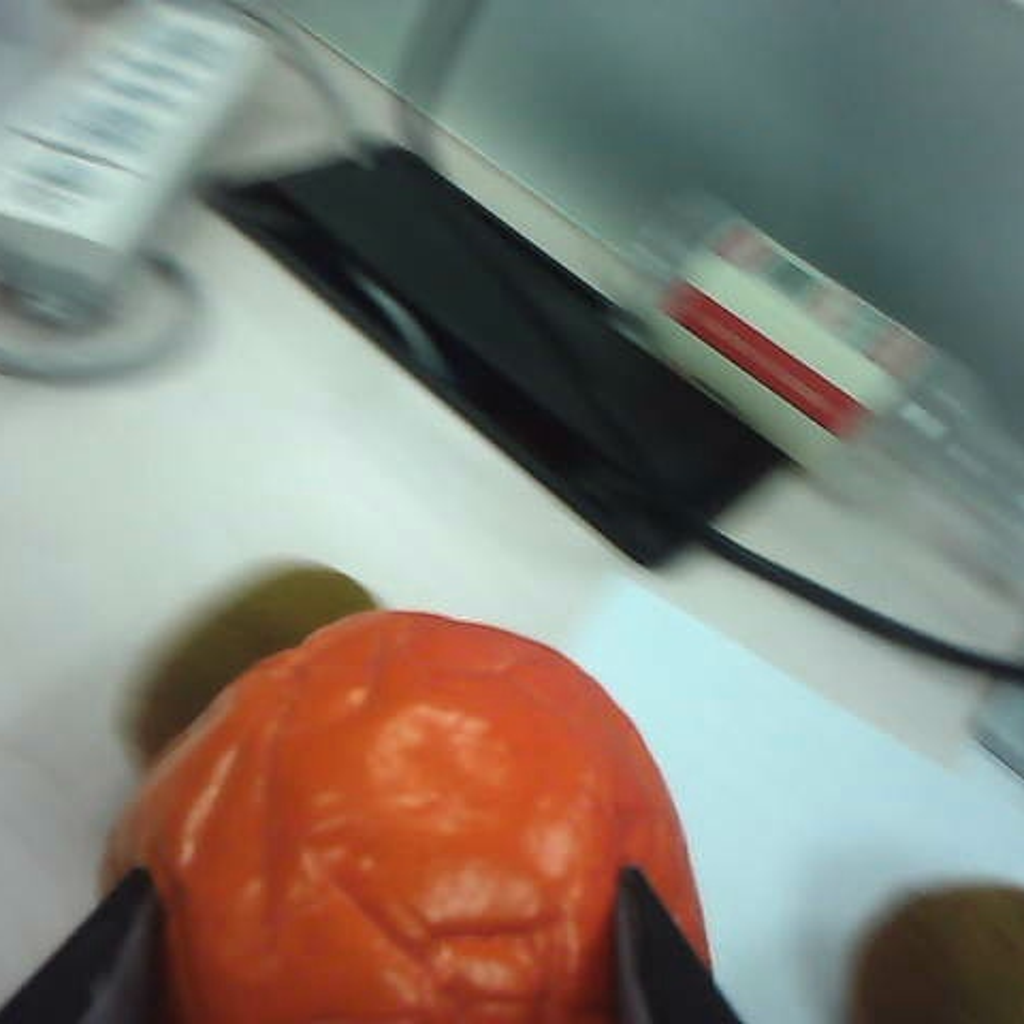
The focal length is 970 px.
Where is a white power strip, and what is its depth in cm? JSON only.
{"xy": [54, 201], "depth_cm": 32.6}
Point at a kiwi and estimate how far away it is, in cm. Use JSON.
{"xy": [969, 954], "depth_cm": 21.9}
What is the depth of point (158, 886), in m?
0.093
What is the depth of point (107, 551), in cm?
29.1
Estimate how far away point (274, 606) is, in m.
0.234
